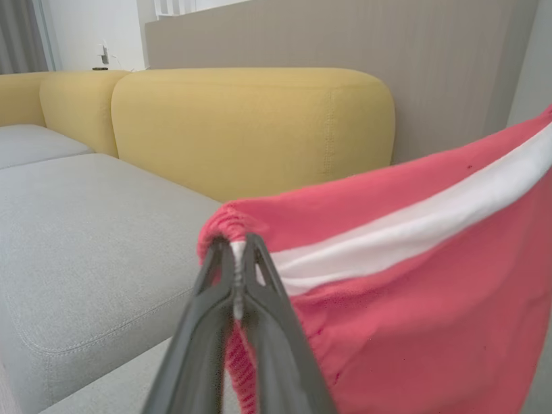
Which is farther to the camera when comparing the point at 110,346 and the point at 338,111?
the point at 338,111

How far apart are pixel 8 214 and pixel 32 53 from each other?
9.236 ft

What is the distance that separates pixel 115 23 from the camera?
1.740 metres

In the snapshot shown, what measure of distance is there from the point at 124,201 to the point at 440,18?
2.848ft

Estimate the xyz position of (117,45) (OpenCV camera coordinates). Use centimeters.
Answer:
(-89.3, -91.9, 179.6)

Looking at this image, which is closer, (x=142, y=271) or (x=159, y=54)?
(x=142, y=271)

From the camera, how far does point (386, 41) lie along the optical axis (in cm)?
87.2

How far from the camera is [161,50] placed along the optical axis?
61.01 inches

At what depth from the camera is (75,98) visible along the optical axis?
5.240 ft

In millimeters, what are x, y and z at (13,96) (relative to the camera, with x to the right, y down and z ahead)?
(-1757, -752, 2015)

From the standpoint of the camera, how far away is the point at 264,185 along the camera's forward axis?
0.837 metres

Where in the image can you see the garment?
(413, 313)

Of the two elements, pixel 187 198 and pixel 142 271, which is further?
pixel 187 198

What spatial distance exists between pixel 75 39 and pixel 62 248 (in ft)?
7.329

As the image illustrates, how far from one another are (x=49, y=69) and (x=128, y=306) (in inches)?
128.08

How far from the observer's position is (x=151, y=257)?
0.610 metres

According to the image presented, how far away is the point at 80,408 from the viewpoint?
328mm

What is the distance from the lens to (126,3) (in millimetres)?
1604
